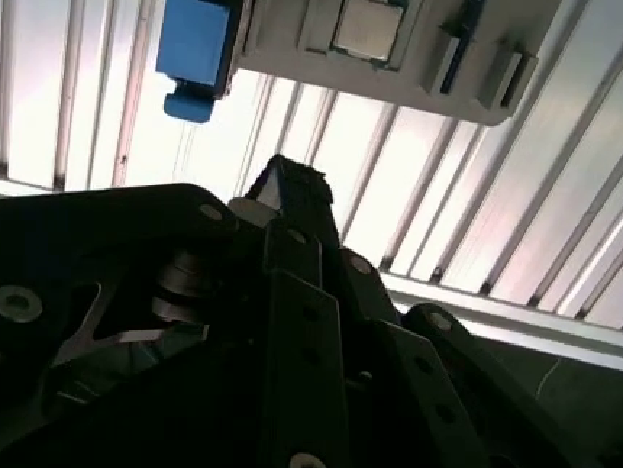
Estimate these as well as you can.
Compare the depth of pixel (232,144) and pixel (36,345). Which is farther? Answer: Pixel (232,144).
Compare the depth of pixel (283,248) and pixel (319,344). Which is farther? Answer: Pixel (283,248).
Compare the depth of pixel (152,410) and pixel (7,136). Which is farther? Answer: Pixel (7,136).
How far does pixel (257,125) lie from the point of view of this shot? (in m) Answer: Roughly 0.367 meters.
